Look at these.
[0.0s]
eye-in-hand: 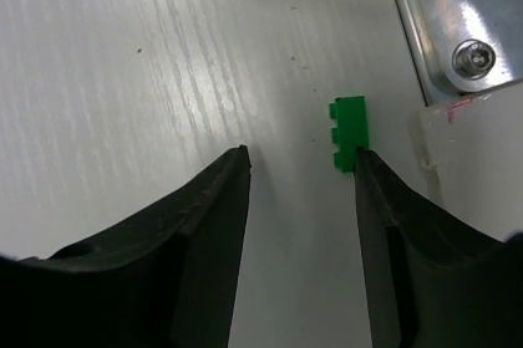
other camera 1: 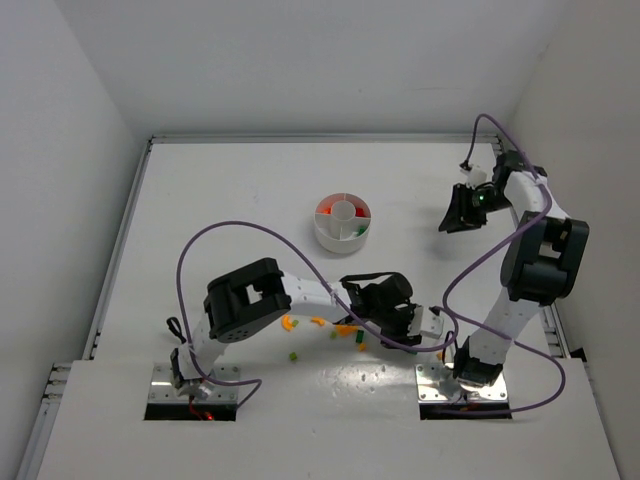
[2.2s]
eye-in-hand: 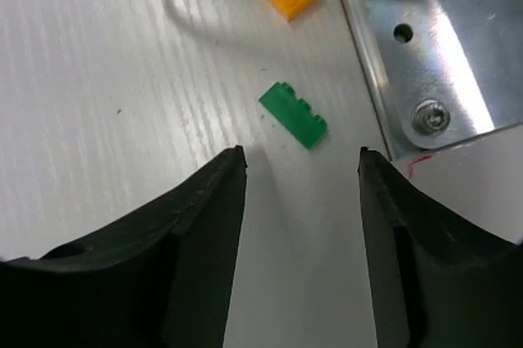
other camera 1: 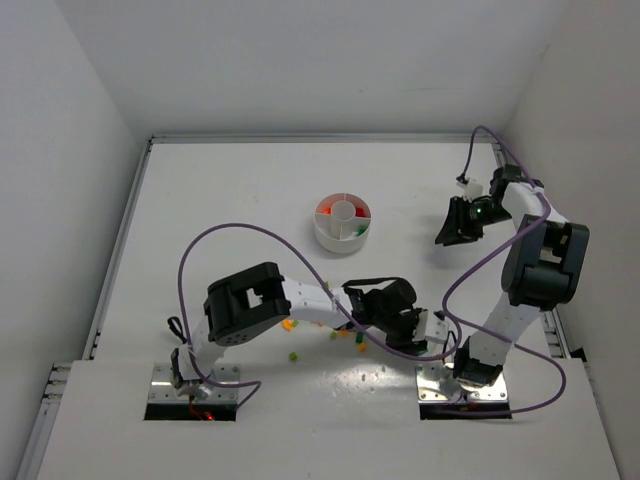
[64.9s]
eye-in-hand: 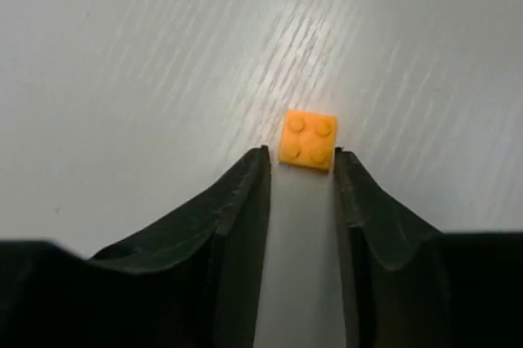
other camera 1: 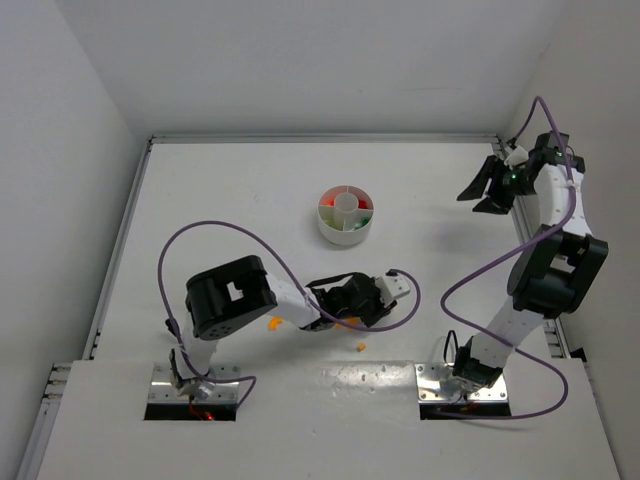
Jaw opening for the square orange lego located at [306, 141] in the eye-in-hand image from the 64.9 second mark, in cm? 1.6
